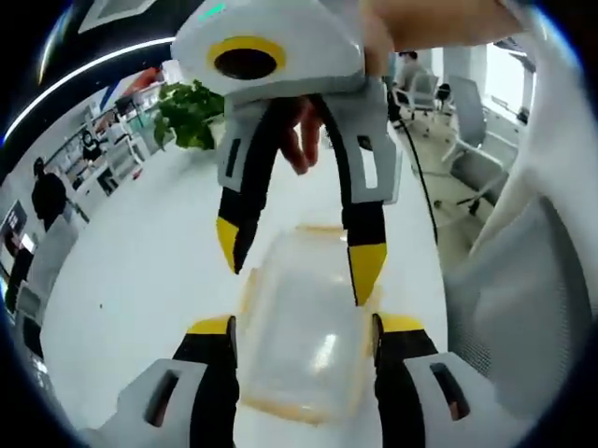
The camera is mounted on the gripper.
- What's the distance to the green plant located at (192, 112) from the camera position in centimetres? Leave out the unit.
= 39.9
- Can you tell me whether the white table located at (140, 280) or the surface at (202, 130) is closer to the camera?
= white table located at (140, 280)
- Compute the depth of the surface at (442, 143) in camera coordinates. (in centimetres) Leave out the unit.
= 201.1
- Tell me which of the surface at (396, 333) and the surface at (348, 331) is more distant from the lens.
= surface at (348, 331)
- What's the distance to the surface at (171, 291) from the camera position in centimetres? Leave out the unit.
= 24.7
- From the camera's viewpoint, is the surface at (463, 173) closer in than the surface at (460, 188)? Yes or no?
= Yes
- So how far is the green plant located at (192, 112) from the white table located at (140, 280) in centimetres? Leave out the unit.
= 42.1
